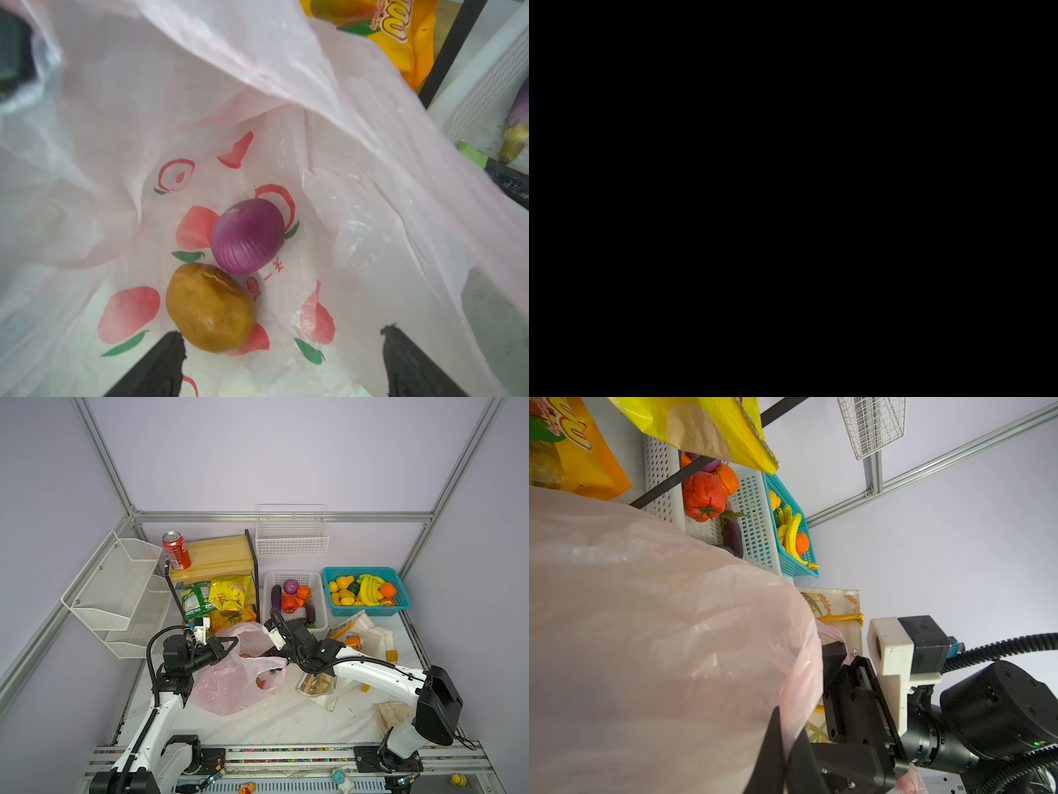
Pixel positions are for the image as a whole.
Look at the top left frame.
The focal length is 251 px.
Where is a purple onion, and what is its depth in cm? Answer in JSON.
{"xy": [247, 239], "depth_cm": 22.4}
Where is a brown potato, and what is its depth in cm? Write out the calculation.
Location: (210, 307)
Edges: (171, 276), (247, 341)
Apparent size = √((247 − 171)² + (341 − 276)²) = 100 px
Real size ≈ 9.0 cm
Distance from the camera = focal length × real size ÷ apparent size = 251 × 9.0 ÷ 100 = 22.6 cm
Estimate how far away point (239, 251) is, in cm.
22.6
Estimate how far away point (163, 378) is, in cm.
8.0
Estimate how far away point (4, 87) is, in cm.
6.7
